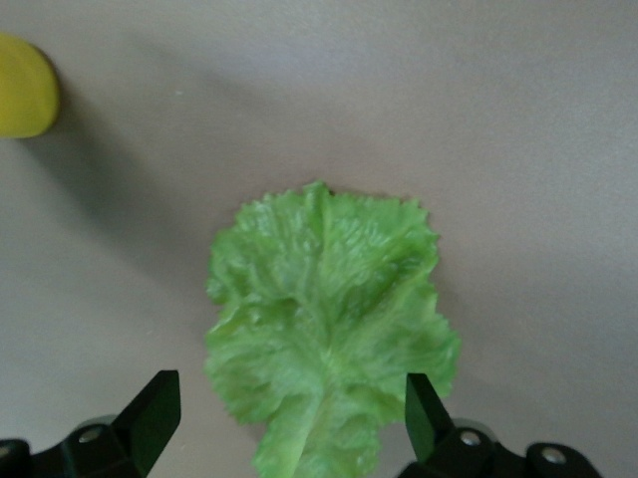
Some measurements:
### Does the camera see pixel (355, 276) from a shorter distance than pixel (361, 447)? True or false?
true

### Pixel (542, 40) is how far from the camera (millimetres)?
138

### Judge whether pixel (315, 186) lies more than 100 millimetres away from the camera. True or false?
true

